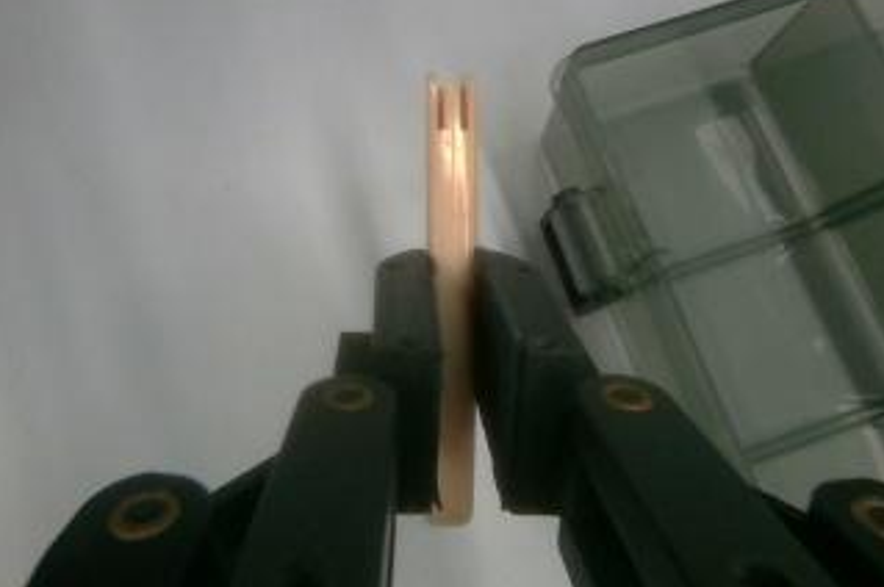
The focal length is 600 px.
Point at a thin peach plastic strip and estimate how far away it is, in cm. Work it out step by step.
Location: (450, 203)
Endpoints: (450, 84), (457, 524)
Size in the image = sqrt((457 - 450)**2 + (524 - 84)**2) = 440 px
True size ~ 6.8 cm
Depth = focal length * true size / size in the image = 600 * 6.8 / 440 = 9.3 cm
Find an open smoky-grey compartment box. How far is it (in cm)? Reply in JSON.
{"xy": [807, 203], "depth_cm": 16.0}
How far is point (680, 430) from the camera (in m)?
0.062
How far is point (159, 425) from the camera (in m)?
0.158
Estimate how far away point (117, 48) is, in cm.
18.1
